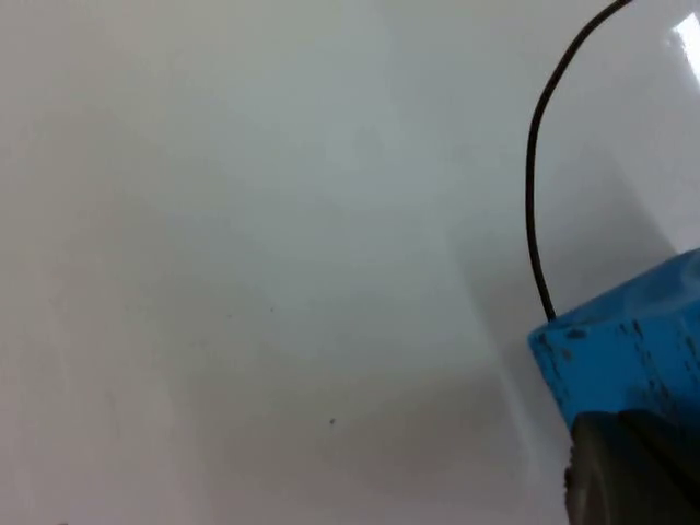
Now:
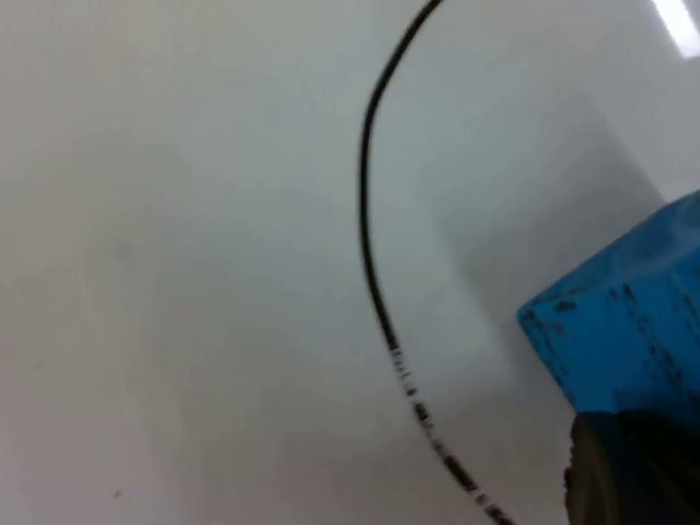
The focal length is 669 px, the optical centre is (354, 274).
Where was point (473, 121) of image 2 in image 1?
[620, 129]
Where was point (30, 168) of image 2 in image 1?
[251, 141]
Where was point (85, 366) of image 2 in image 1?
[293, 316]
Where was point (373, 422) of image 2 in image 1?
[527, 386]
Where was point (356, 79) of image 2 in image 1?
[522, 83]
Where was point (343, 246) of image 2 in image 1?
[507, 230]
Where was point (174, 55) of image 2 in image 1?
[372, 51]
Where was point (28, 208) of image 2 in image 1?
[250, 175]
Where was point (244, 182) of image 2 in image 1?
[426, 167]
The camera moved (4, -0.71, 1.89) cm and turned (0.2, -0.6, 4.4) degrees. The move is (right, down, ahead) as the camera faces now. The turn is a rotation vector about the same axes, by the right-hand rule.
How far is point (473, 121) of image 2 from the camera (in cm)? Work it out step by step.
Match in image 1: (620, 129)
Lens distortion: small
Corrected for the turn = (620, 129) rotated by (-0.2, 0.6, -4.4) degrees = (616, 111)
Disparity in x = 616 - 473 = 143 px
Pixels from centre = 616 - 354 = 262 px
Depth = (focal length * move right - pixels from centre * move ahead) / disparity = (669 * 4 - 262 * 1.89) / 143 = (2676 - 495.18) / 143 = 2180.82 / 143 = 15.3 cm
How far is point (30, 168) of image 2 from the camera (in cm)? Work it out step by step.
Match in image 1: (251, 141)
Lens distortion: small
Corrected for the turn = (251, 141) rotated by (-0.2, 0.6, -4.4) degrees = (248, 152)
Disparity in x = 248 - 30 = 218 px
Pixels from centre = 248 - 354 = -106 px
Depth = (focal length * move right - pixels from centre * move ahead) / disparity = (669 * 4 - (-106) * 1.89) / 218 = (2676 - (-200.34)) / 218 = 2876.34 / 218 = 13.2 cm
